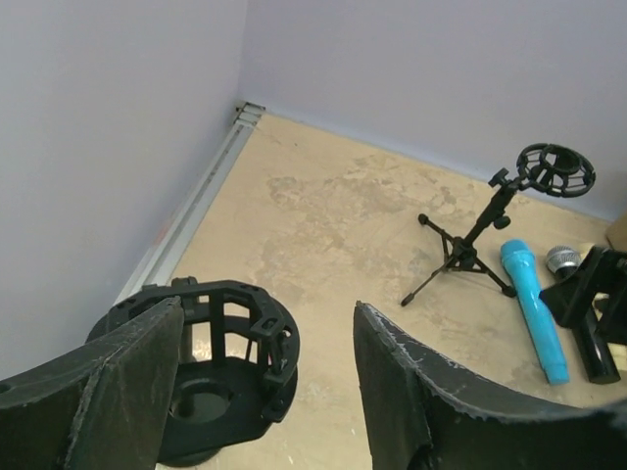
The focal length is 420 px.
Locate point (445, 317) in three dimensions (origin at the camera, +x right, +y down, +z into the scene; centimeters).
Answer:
(19.4, 12.3, 63.3)

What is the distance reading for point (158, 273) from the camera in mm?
582

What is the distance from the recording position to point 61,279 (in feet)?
1.426

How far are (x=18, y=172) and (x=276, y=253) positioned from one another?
1.217 ft

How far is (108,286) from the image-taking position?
541 mm

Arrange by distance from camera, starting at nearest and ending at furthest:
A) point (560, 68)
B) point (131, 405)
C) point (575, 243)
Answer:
point (131, 405), point (560, 68), point (575, 243)

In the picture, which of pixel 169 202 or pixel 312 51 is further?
pixel 312 51

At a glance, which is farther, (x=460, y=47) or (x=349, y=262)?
(x=460, y=47)

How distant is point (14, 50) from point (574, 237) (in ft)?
2.948

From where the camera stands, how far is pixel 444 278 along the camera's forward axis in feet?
2.238

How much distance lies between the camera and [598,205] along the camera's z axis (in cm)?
88.1

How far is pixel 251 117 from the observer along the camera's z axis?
86.8 cm

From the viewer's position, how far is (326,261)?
651mm

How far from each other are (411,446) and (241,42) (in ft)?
2.735

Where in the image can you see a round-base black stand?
(237, 384)

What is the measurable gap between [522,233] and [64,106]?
2.481 ft

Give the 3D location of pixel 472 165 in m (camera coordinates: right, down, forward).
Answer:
(0.326, -0.142, 0.883)

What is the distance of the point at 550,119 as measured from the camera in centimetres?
78.1
